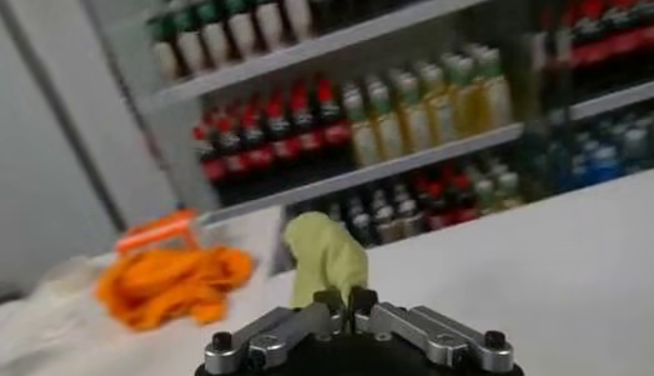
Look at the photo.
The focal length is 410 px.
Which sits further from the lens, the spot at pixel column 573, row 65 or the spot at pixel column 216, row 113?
spot at pixel column 216, row 113
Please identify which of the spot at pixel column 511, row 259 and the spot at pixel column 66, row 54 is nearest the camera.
spot at pixel column 511, row 259
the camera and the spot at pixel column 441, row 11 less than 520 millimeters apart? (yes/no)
no
